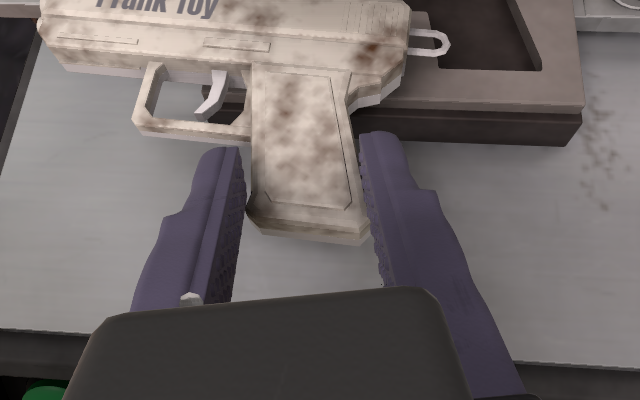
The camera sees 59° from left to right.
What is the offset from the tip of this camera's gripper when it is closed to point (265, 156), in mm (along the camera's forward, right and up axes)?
(-1, -11, 3)

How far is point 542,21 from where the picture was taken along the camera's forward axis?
9.06 inches

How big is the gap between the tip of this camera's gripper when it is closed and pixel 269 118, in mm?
18

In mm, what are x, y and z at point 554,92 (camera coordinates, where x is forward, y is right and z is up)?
(217, 90, 41)

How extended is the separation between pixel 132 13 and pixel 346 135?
0.280 ft

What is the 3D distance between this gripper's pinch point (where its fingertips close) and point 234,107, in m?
0.073

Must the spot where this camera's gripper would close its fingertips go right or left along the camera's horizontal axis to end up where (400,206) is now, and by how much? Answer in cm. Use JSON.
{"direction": "right", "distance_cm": 2.3}

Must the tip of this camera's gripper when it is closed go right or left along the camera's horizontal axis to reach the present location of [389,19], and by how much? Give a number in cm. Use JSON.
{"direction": "right", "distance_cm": 2.8}

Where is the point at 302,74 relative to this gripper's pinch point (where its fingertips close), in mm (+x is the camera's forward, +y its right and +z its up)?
(9, 0, 29)

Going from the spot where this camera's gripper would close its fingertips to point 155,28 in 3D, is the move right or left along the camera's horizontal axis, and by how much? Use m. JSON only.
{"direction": "left", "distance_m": 0.049}

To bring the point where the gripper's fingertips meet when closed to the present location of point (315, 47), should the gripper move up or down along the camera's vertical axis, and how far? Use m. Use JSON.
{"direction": "up", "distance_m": 0.039}

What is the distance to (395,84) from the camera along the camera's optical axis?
0.626 ft

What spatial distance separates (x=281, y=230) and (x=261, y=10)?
7.5 cm

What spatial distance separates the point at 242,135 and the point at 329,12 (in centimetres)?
5.0

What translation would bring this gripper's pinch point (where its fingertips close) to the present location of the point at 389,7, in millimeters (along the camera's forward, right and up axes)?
(18, 28, 53)

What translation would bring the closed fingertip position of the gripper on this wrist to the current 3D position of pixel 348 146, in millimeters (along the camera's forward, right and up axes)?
(0, 14, 6)

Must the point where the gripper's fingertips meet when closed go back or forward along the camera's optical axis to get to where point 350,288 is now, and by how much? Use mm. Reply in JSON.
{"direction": "forward", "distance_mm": 51}

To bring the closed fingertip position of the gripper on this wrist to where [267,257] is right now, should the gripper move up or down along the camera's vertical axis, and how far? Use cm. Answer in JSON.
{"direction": "down", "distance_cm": 3.3}

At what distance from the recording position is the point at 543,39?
227 mm

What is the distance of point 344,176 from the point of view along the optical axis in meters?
0.163
